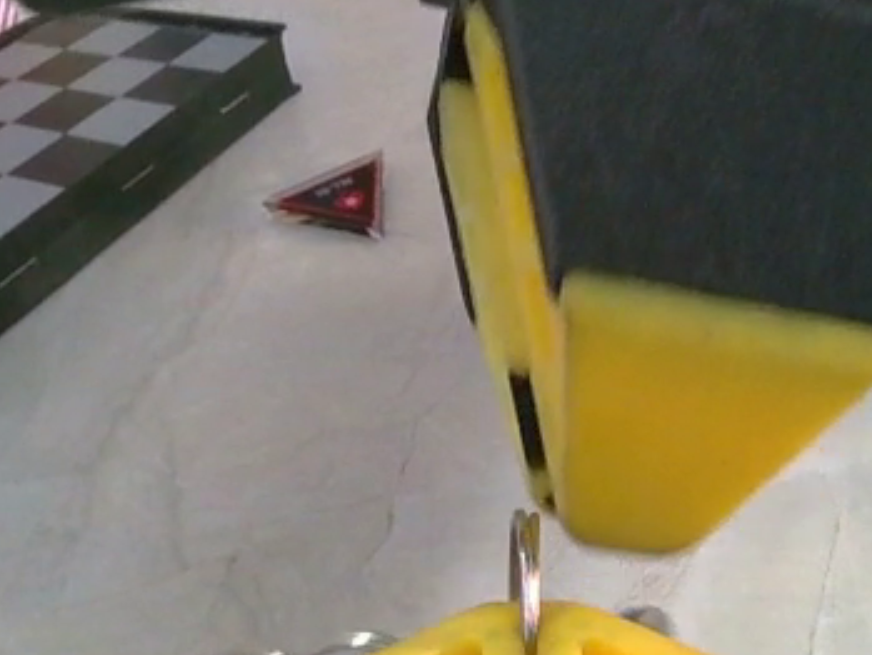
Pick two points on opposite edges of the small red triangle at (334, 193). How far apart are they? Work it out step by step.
Actual size ≈ 5.0 cm
Edges: (284, 191), (381, 195)
Size in the image = √((381 - 284)² + (195 - 191)²) = 97 px
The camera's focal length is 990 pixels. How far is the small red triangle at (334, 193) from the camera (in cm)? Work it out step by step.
Distance from the camera = focal length · actual size / size in the image = 990 · 5.0 / 97 = 51.0 cm
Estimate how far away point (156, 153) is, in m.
0.496
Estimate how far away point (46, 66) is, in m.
0.562
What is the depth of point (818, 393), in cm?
9.2
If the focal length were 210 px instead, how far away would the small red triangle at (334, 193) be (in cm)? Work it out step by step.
Distance from the camera = focal length · actual size / size in the image = 210 · 5.0 / 97 = 10.8 cm
